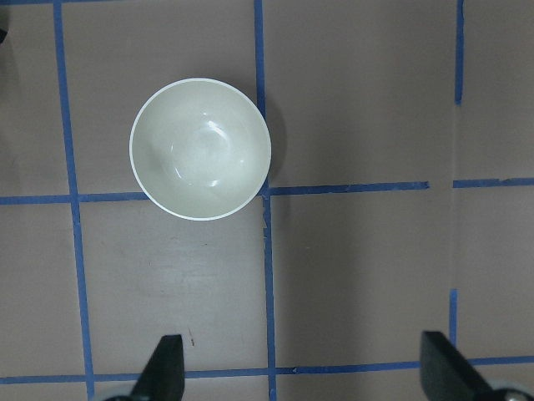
<question>Left/right offset of the bowl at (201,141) with respect to the end effector?</question>
<answer>9.8 cm to the left</answer>
<question>need the TCP aimed at the bowl, camera frame up or down?</question>
<answer>up</answer>
<question>Along the approach vector, what's the offset from the TCP to the bowl?</question>
<answer>32.8 cm</answer>
